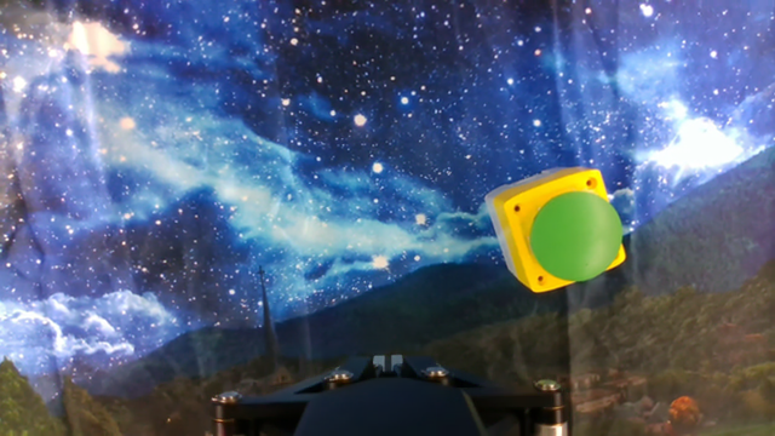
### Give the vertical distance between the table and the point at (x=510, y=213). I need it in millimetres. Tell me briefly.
It's 61 millimeters up.

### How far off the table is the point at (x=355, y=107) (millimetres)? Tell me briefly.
It's 0 millimeters up.

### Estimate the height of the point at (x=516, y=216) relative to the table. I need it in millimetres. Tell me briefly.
It's 62 millimeters up.

